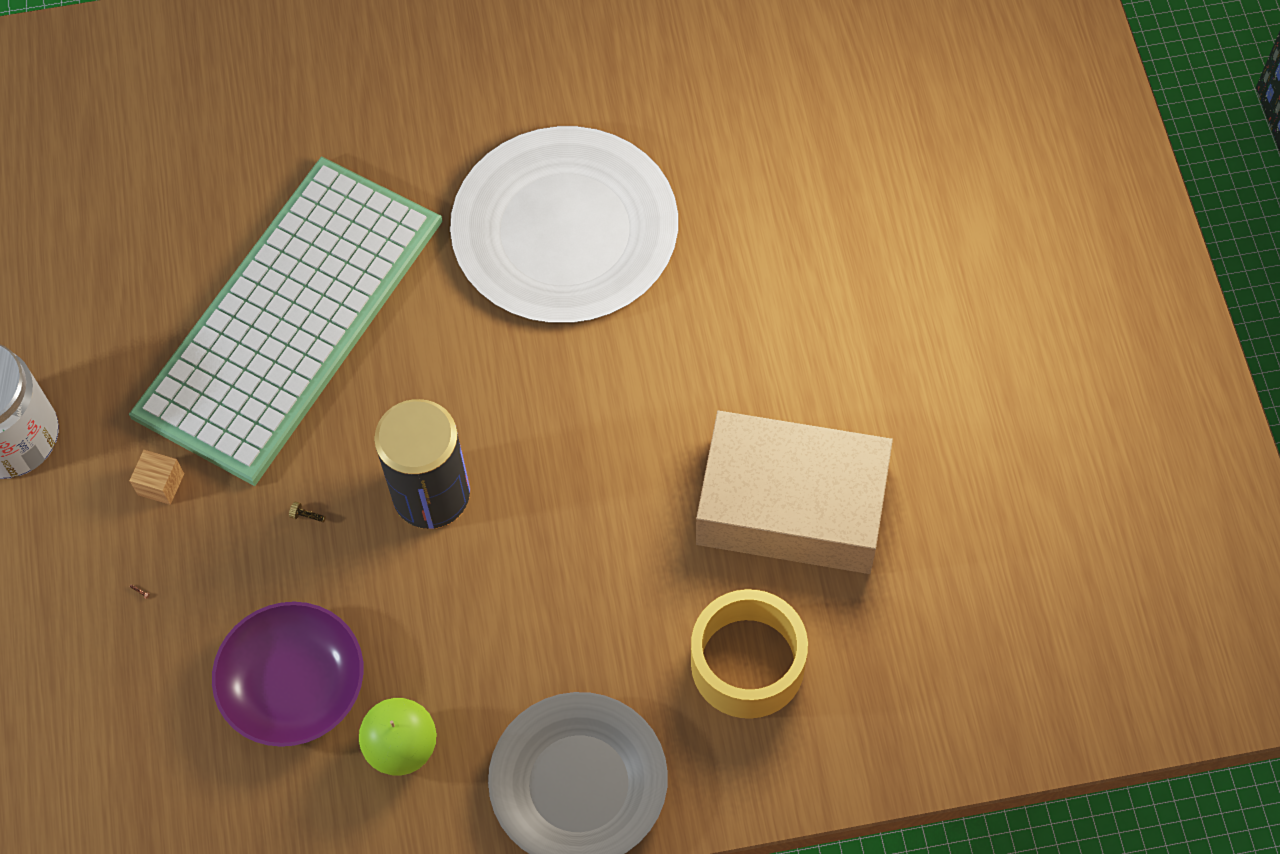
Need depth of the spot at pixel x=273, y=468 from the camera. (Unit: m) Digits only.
1.81
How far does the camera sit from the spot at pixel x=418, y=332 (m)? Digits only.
1.86
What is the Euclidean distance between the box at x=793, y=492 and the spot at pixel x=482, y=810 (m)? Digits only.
0.36
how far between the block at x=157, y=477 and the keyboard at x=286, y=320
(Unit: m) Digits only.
0.18
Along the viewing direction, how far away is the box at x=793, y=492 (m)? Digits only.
1.73
